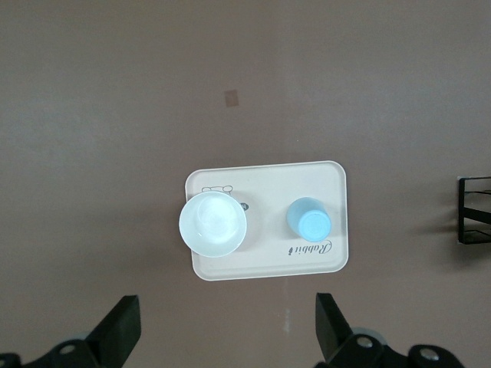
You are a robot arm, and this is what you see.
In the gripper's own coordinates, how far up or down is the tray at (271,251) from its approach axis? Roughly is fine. 4 inches down
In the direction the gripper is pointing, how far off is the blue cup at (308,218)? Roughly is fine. about 12 inches
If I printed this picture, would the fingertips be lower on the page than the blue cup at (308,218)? yes
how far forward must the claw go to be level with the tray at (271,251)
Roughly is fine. about 16 inches
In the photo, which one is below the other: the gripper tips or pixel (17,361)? pixel (17,361)
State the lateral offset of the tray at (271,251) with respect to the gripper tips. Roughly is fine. 2 inches to the right
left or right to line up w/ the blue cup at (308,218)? right
